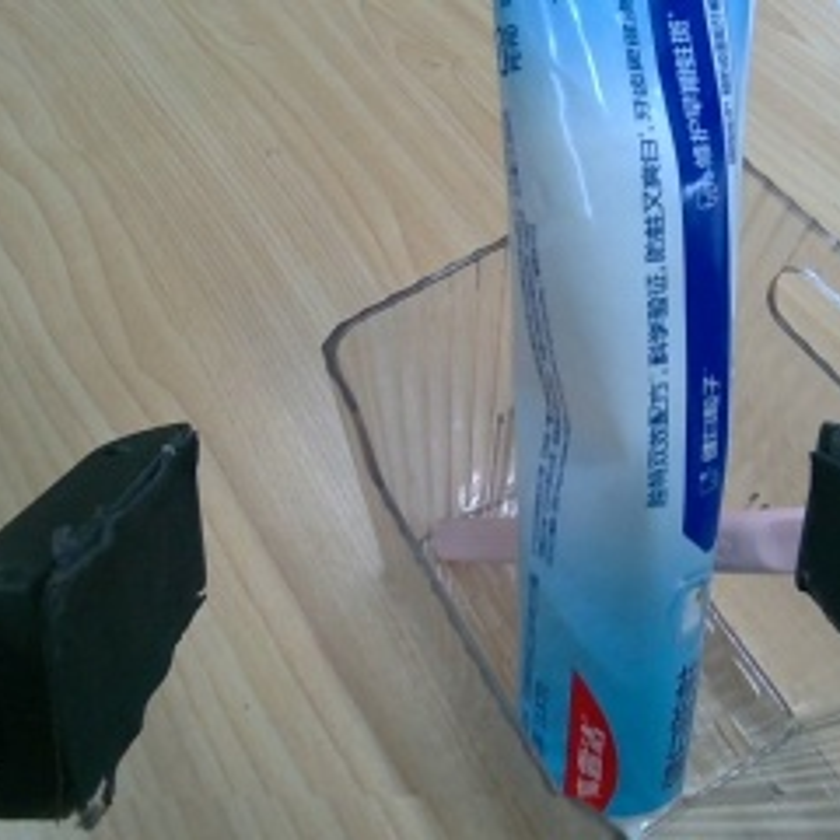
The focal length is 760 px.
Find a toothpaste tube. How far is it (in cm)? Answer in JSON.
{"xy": [624, 68], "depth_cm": 11.4}
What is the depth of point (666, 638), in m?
0.140
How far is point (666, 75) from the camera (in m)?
0.115
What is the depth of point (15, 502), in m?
0.237
